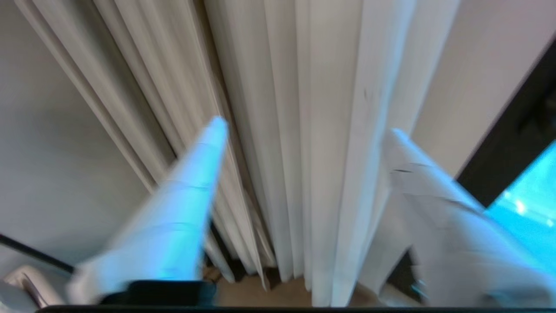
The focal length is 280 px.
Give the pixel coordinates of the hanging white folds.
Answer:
(329, 86)

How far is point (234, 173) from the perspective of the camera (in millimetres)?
626
